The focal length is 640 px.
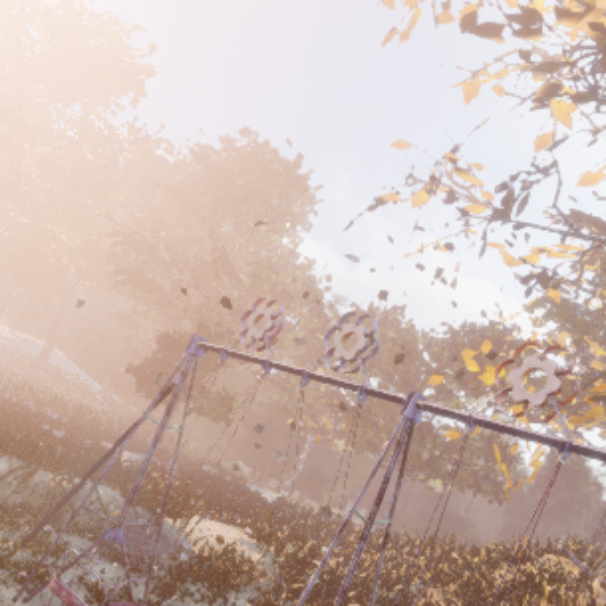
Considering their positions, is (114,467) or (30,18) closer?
(114,467)

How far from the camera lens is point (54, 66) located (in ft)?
203

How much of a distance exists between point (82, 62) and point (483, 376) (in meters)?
56.4

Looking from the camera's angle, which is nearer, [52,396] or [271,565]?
[271,565]

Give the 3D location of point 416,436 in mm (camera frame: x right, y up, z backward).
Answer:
(8323, -10001, -45431)

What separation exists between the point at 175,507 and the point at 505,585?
460 inches

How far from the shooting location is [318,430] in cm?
5923

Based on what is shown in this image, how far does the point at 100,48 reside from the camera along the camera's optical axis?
6547cm

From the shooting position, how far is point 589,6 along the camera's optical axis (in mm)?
18525

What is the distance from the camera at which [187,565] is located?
59.7ft

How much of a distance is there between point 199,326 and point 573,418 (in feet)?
76.6

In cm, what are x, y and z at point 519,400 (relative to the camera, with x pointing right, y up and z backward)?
(302, -141, -866)

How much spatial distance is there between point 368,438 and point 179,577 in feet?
114

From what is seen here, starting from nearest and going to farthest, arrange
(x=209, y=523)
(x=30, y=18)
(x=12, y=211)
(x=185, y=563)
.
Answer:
(x=185, y=563), (x=209, y=523), (x=30, y=18), (x=12, y=211)

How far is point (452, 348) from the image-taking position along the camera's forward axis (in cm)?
4830

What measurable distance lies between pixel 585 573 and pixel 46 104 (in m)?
63.7

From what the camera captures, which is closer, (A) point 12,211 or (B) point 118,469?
(B) point 118,469

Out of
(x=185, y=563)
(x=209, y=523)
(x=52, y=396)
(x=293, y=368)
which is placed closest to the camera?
(x=293, y=368)

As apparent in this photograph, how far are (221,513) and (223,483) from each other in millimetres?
13693

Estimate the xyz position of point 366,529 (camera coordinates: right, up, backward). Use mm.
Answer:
(972, -3483, -9282)

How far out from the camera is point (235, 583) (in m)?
17.3

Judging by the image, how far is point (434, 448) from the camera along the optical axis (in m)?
47.0

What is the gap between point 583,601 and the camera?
58.6 feet
